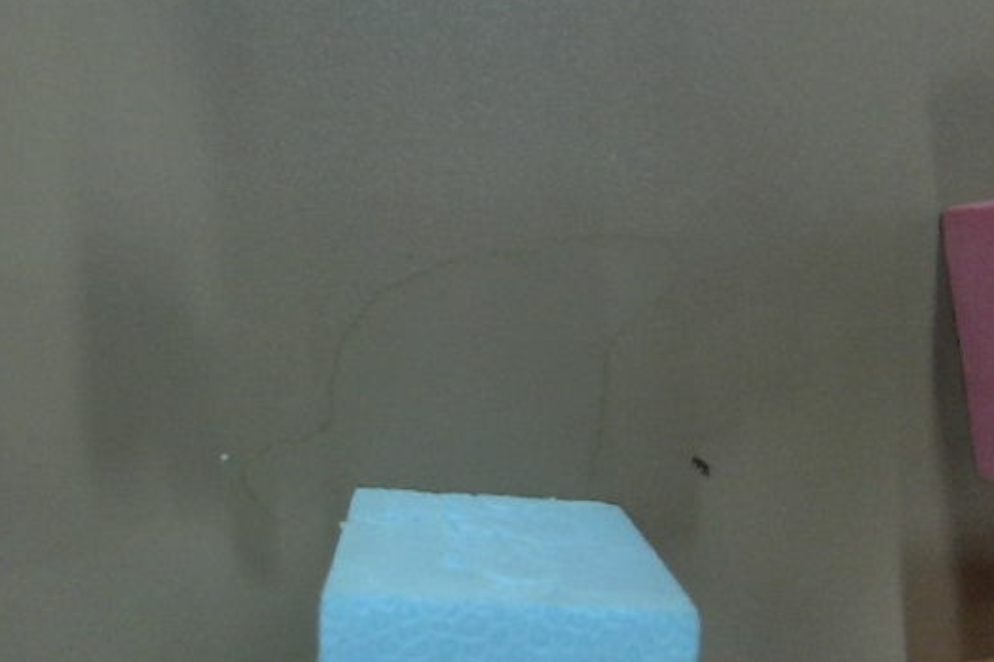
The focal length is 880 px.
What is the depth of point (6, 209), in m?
0.195
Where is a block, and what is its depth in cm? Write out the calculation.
Pixel: (484, 615)
Edge pixels: (321, 611), (695, 611)
Size in pixels = 695 - 321 = 374 px
Physical size ≈ 5.6 cm
Depth = focal length · physical size / size in pixels = 880 · 5.6 / 374 = 13.2 cm
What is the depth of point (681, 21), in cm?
19.2
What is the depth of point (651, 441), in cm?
19.5
